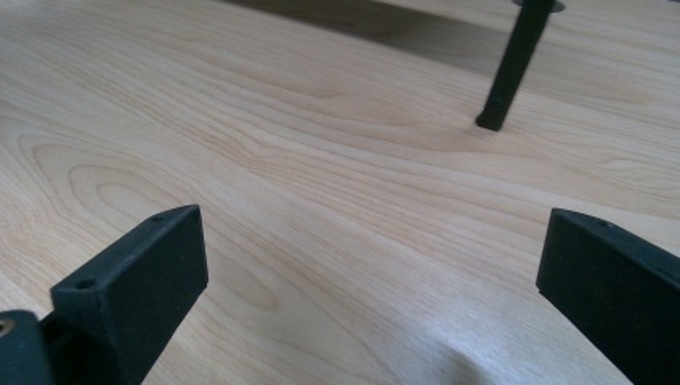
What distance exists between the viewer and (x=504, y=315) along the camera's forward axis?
14.5 cm

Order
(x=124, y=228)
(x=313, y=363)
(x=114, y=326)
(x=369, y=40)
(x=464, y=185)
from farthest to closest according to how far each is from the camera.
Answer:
(x=369, y=40) > (x=464, y=185) > (x=124, y=228) > (x=313, y=363) > (x=114, y=326)

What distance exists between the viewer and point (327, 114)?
0.800ft

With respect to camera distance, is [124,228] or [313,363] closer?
[313,363]

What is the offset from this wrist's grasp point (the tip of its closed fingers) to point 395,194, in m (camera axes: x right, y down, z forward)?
(0.022, -0.005, 0.079)

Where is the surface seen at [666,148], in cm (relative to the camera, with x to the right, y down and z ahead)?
(20.6, -2.8, 21.8)

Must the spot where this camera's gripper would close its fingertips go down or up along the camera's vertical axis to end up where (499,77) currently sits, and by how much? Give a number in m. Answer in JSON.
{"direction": "up", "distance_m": 0.074}

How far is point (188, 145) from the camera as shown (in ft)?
0.725

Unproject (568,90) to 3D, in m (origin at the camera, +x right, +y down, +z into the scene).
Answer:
(0.175, -0.078, 0.265)

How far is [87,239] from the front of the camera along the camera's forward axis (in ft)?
0.561

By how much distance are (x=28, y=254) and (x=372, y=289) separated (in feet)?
0.538

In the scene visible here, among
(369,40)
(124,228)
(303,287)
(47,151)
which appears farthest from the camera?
(369,40)

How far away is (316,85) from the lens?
271mm

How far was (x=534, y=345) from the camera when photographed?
13.6 cm

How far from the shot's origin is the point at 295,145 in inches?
8.70

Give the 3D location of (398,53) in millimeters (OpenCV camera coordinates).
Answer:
(52, -122, 307)

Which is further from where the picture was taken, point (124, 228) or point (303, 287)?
point (124, 228)

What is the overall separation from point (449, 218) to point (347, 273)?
62 mm

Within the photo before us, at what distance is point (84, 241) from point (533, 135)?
0.266 meters

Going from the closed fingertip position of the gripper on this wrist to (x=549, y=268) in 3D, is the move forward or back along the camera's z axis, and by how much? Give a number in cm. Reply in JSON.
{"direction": "back", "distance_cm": 2.0}

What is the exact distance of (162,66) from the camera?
293mm

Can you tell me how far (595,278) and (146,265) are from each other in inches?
3.77

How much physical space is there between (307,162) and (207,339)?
0.110 meters

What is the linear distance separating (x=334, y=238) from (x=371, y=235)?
18 millimetres

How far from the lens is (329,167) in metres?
0.207

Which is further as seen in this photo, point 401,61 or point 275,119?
point 401,61

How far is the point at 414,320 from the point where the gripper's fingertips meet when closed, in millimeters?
60
